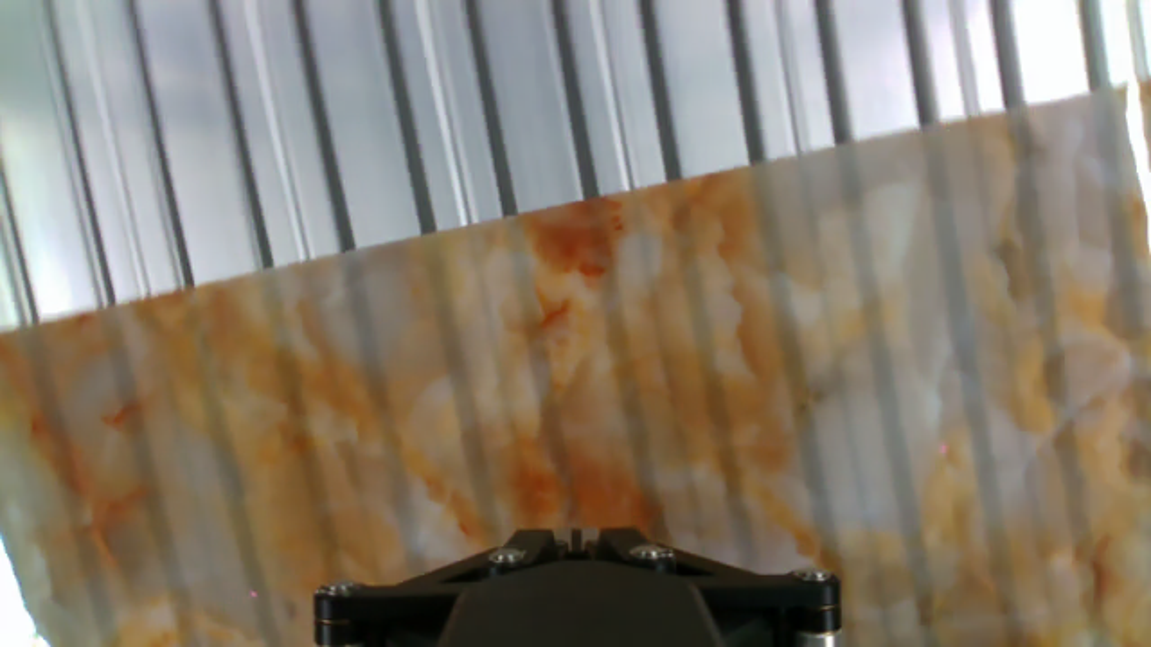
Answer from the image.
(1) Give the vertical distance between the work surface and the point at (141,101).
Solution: 0.0 cm
